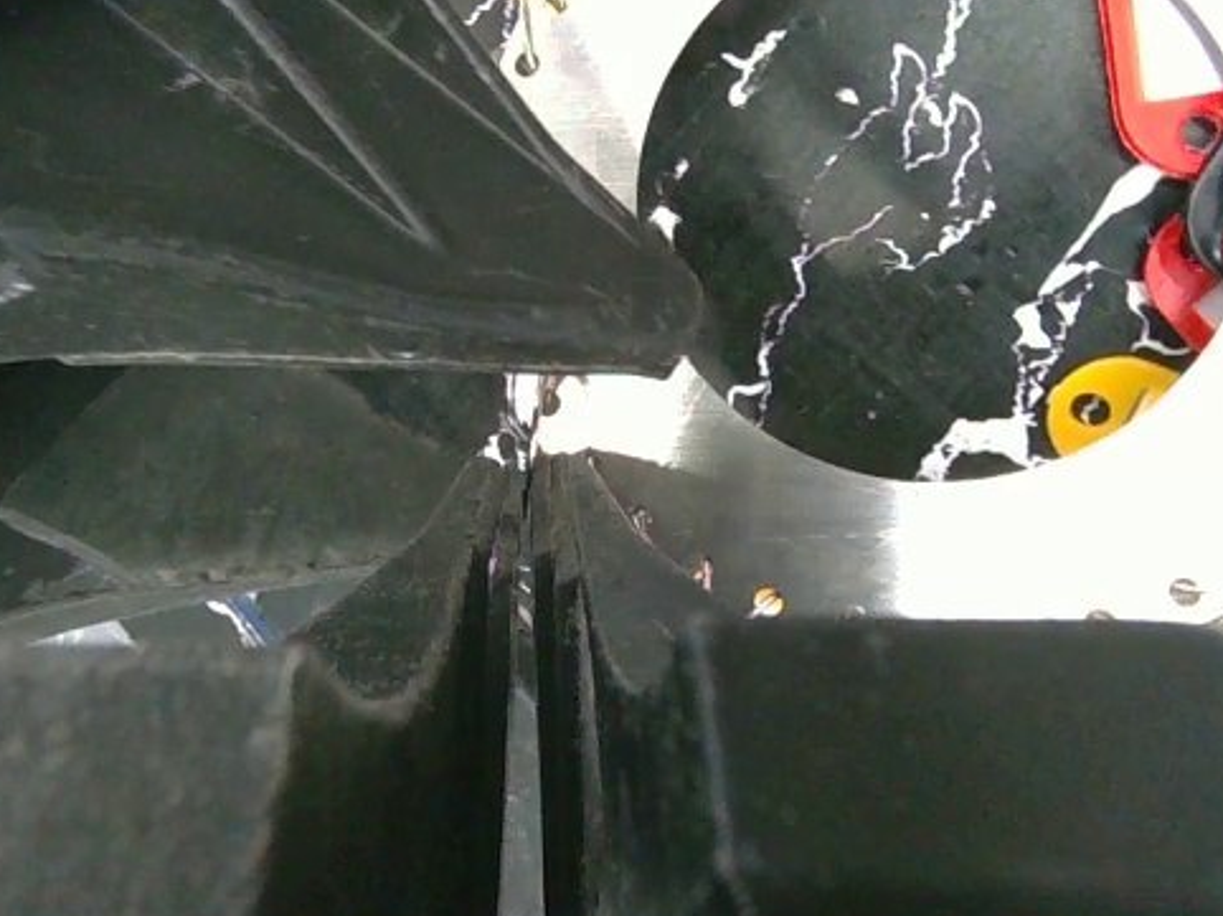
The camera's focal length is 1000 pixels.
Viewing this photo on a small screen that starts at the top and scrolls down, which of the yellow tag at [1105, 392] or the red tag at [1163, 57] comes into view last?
The yellow tag

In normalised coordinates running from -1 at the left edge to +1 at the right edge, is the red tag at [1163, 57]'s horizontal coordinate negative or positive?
Positive

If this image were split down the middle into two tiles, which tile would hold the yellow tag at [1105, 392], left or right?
Right

